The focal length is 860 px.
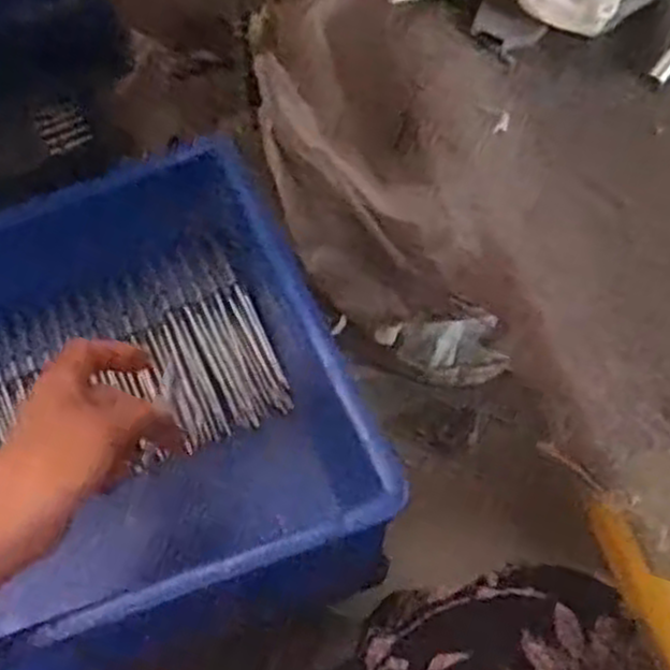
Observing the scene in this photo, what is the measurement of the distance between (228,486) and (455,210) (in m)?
0.347

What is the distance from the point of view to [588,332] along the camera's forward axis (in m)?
0.326

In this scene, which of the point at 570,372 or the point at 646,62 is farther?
the point at 646,62

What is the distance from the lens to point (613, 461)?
0.306 meters

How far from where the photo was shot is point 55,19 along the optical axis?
30.81 inches

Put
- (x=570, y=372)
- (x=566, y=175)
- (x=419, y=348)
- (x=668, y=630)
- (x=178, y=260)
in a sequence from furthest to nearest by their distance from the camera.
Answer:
(x=419, y=348)
(x=178, y=260)
(x=566, y=175)
(x=570, y=372)
(x=668, y=630)

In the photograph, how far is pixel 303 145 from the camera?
2.564 feet

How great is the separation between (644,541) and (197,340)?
0.402 m

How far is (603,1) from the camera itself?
363mm

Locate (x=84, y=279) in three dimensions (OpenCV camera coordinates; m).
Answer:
(-0.187, -0.040, 0.629)

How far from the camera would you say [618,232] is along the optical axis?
1.138ft

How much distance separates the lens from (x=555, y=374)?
323 millimetres

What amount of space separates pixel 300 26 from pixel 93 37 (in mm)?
202

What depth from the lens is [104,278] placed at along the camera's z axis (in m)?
0.632

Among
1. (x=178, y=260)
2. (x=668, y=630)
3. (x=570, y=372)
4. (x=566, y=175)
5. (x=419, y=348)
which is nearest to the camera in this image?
(x=668, y=630)

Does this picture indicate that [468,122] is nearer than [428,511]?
Yes

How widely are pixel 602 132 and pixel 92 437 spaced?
28.4cm

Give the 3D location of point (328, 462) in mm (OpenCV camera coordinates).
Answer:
(-6, 96, 634)

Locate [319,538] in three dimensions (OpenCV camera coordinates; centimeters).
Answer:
(-0.9, 10.9, 44.9)

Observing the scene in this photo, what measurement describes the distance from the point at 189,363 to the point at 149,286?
0.210ft

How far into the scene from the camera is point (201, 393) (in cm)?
61.8

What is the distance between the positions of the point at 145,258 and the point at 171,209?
4.0 cm
